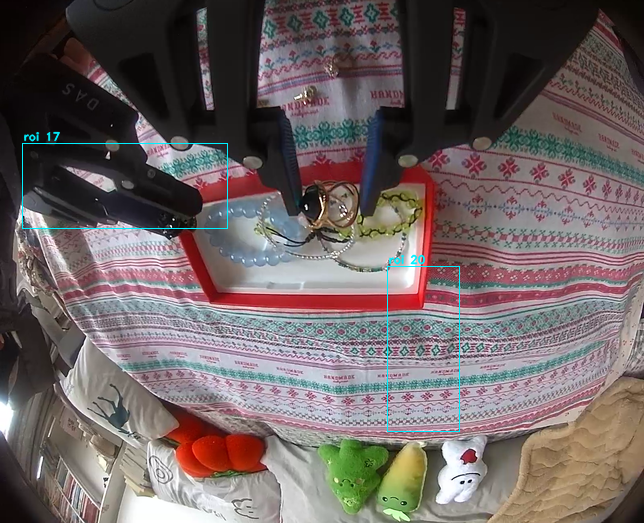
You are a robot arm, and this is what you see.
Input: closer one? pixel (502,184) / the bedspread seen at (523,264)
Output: Pixel (502,184).
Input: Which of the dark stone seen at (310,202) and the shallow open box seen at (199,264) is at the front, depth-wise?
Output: The dark stone.
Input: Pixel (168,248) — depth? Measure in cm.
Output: 22.8 centimetres.
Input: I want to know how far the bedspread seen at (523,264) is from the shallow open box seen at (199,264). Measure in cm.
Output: 27.5 centimetres.
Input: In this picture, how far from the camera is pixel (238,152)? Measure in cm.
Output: 6.9 centimetres.
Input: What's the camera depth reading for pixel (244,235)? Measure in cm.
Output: 17.4 centimetres.
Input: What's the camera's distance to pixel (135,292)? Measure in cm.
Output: 29.7 centimetres.
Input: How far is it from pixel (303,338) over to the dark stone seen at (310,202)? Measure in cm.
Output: 18.8 centimetres.
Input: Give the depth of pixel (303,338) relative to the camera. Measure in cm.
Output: 26.5 centimetres.
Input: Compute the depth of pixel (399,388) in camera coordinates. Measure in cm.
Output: 30.0 centimetres.
